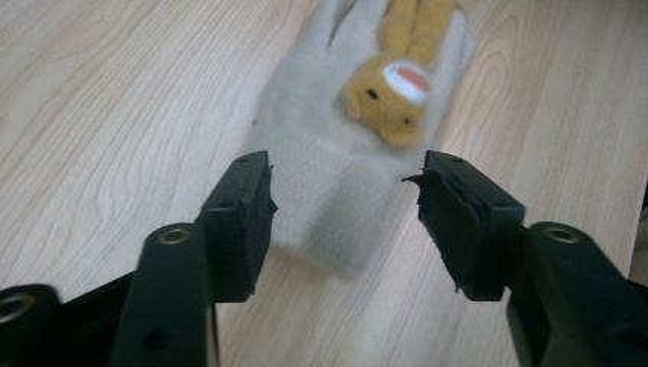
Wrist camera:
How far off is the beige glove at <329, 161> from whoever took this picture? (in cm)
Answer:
16.7 cm
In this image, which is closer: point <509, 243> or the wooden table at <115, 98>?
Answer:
point <509, 243>
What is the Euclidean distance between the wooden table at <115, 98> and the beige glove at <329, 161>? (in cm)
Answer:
13.1 cm
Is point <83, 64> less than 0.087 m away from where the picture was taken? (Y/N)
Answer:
N
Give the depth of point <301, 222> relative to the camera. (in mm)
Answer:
160 mm
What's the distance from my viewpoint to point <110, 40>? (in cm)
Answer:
20.1 cm
